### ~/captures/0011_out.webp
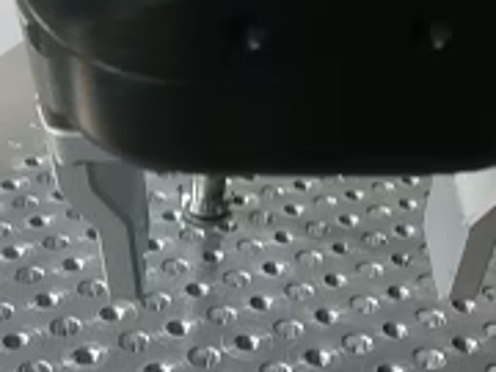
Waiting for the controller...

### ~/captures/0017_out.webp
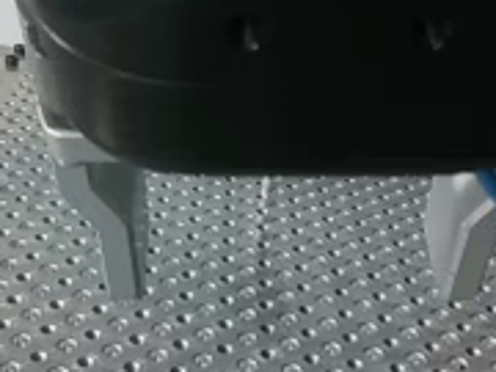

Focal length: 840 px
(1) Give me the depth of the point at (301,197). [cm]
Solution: 52.9 centimetres
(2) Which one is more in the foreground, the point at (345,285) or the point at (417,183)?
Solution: the point at (345,285)
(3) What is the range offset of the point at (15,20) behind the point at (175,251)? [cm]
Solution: 70.2 centimetres
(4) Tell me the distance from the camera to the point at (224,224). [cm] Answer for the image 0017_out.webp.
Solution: 48.6 centimetres
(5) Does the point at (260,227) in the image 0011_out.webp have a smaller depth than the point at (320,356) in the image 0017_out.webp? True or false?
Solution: true
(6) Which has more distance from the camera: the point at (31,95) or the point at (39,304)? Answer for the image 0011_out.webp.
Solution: the point at (31,95)
